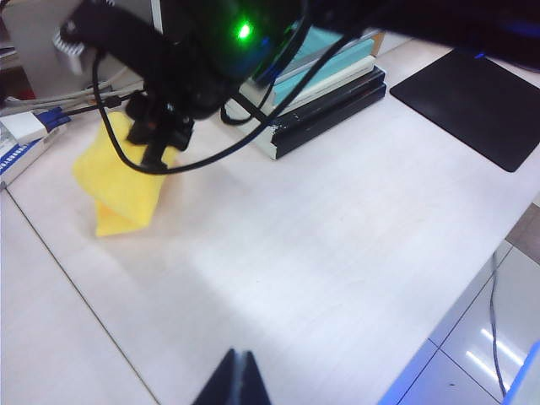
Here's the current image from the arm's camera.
which way to nudge the arm for the yellow cloth @ (124,193), left or right
Format: JSON
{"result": "left"}
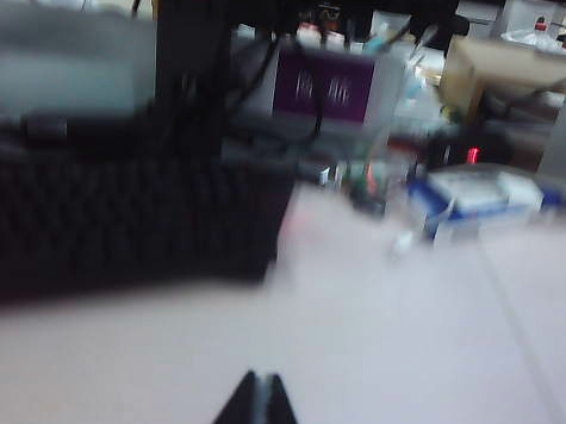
which way to nudge the arm for the black keyboard @ (12,230), left or right
Format: JSON
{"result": "left"}
